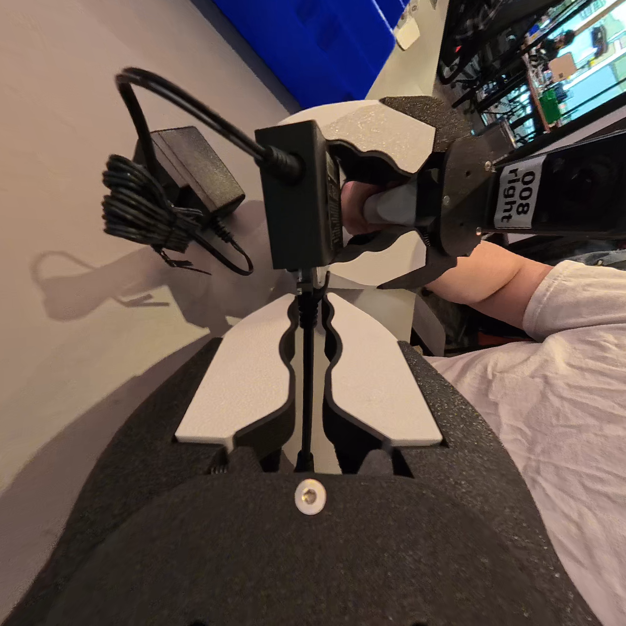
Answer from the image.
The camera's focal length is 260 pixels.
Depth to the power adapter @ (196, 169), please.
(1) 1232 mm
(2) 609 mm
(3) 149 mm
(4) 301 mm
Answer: (3) 149 mm
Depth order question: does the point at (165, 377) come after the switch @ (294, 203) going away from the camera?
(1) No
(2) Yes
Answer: (2) Yes
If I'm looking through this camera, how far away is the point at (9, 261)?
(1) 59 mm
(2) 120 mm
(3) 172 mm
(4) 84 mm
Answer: (2) 120 mm
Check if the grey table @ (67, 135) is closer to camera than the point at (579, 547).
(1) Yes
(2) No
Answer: (1) Yes
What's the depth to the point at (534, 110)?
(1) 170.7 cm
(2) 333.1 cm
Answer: (2) 333.1 cm
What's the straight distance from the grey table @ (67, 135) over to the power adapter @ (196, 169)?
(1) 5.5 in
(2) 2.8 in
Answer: (2) 2.8 in
